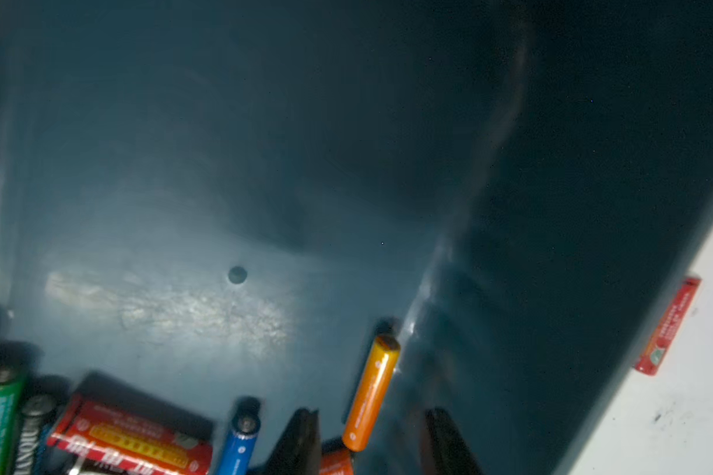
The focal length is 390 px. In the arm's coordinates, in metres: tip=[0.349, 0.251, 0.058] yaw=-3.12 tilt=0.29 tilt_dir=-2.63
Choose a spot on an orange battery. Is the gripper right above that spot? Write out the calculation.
Orange battery: at (372, 386)
Going straight down, the gripper lands at: (329, 317)
Gap right in the image ≈ 0.014 m
Gap up in the image ≈ -0.025 m
Image right, in the arm's axes = (cos(yaw), sin(yaw)) = (cos(-3.12), sin(-3.12)) = (-1.000, -0.022)
Image up, in the arm's axes = (-sin(yaw), cos(yaw)) = (0.022, -1.000)
Move = gap right × image right + gap up × image up = 0.014 × (-1.000, -0.022) + (-0.025) × (0.022, -1.000) = (-0.015, 0.025) m
Target = tip + move = (0.349, 0.251) + (-0.015, 0.025) = (0.334, 0.276) m
Length of the move = √((-0.015)² + 0.025²) = 0.029 m
Lined up (within 0.02 m)? 0.029 ≥ 0.02, so no
